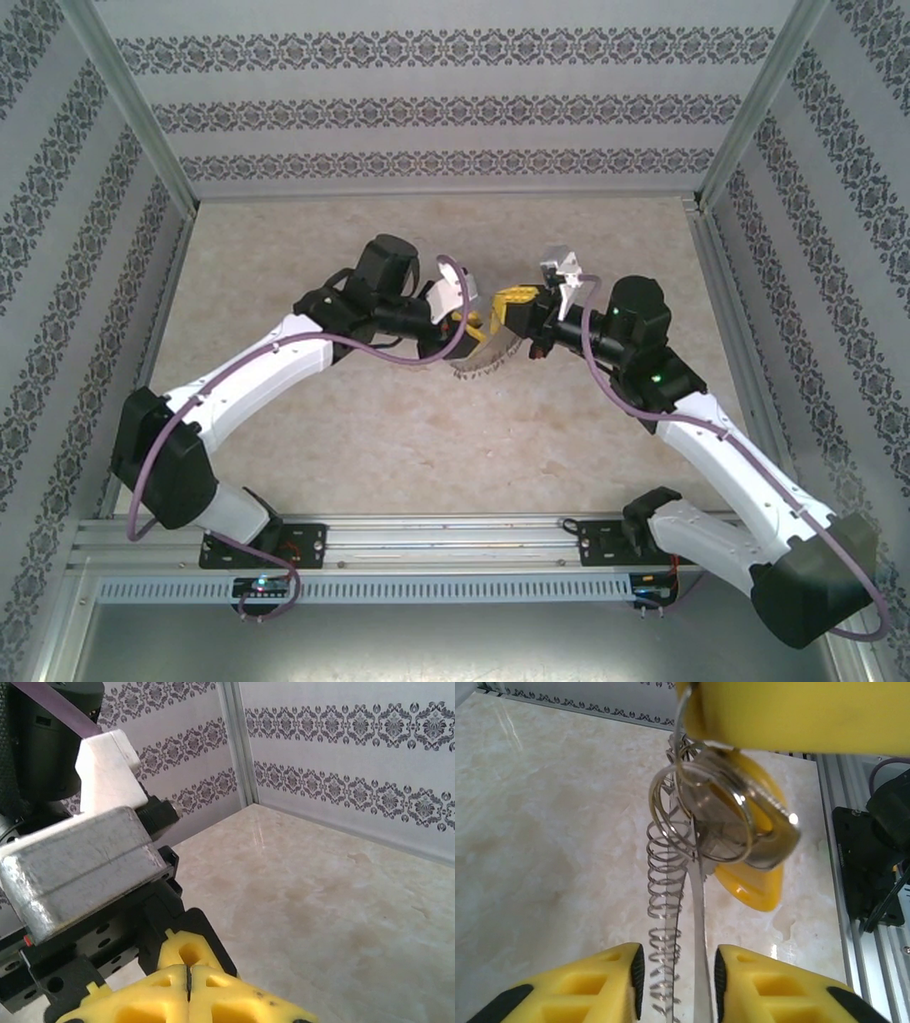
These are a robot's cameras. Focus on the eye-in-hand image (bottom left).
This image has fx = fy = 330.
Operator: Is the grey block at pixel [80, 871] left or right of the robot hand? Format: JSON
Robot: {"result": "left"}
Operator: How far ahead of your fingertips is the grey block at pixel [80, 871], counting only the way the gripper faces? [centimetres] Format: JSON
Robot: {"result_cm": 1.5}
